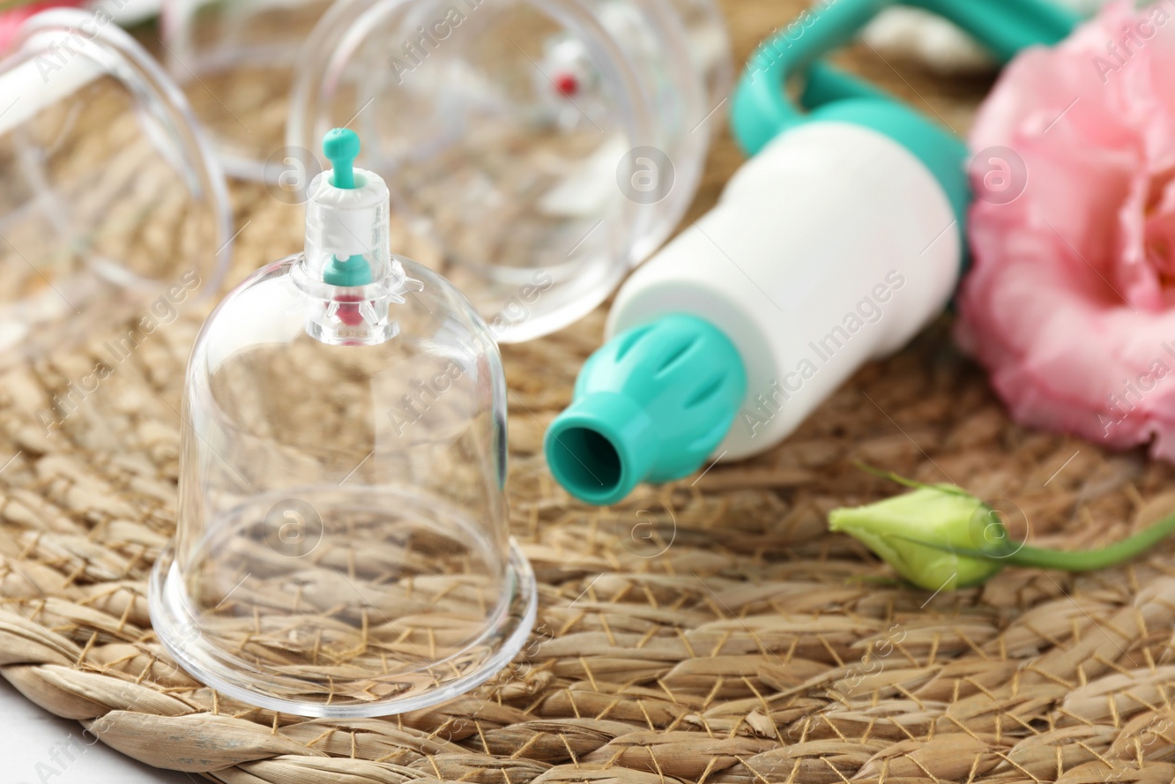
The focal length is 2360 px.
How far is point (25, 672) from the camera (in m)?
0.306
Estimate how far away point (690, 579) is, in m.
0.328
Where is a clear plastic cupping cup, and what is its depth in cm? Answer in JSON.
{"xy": [343, 481], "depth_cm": 32.8}
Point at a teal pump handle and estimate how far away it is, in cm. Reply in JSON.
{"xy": [866, 102], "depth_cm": 36.9}
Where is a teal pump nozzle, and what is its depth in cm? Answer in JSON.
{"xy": [646, 408], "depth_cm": 31.8}
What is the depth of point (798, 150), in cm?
35.9
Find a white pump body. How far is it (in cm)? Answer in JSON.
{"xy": [807, 270], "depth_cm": 33.7}
